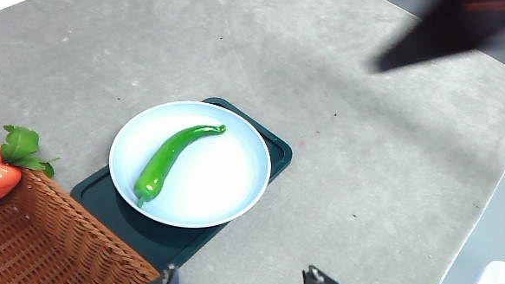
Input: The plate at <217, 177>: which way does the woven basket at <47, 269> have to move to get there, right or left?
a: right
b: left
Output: a
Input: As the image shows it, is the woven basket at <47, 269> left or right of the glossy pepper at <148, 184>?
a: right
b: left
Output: b
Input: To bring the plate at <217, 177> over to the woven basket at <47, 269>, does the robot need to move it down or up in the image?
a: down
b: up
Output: a
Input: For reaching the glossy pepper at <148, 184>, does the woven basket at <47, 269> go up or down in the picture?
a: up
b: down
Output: a
